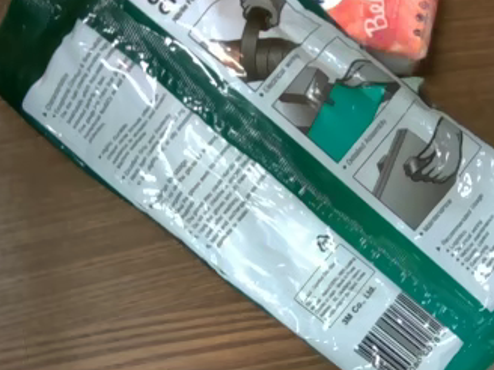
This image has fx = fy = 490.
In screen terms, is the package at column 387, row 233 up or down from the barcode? Up
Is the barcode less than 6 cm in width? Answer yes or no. Yes
